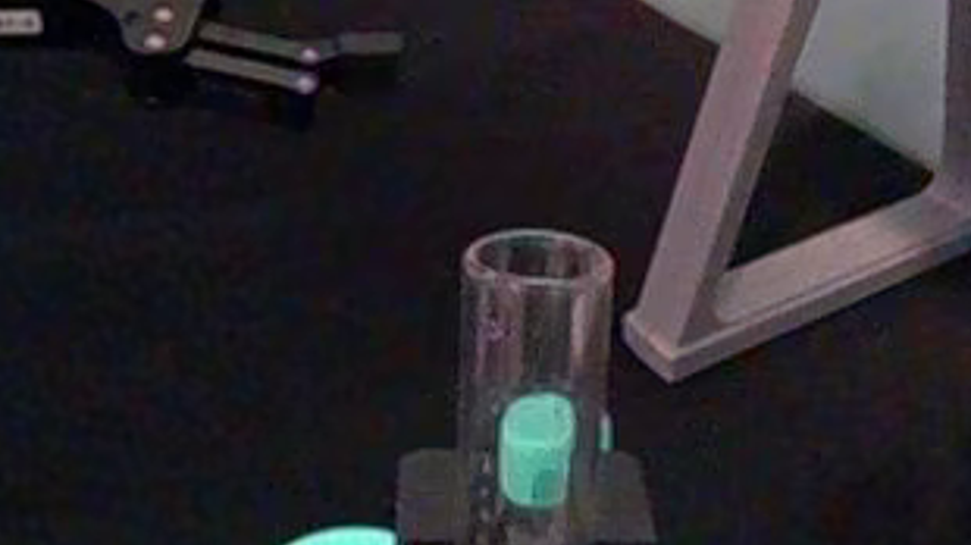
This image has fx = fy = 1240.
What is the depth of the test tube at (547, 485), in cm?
14.1
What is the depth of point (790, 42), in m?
0.346
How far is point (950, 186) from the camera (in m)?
0.457
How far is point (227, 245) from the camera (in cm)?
45.3
